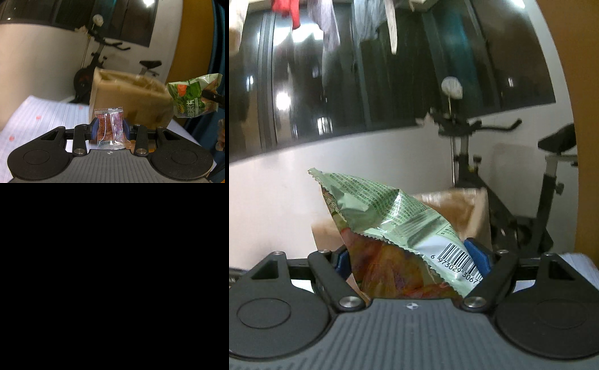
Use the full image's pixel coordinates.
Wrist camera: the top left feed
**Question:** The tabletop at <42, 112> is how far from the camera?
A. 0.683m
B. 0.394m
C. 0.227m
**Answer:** B

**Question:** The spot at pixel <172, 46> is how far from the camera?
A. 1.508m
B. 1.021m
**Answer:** B

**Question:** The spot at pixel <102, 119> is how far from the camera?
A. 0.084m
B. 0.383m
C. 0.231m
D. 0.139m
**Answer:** D

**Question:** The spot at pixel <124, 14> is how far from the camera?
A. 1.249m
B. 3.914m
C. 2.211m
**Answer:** A

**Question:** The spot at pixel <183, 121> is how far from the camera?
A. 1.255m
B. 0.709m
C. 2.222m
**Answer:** B

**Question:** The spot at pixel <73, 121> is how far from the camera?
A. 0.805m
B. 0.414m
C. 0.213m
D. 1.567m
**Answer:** B

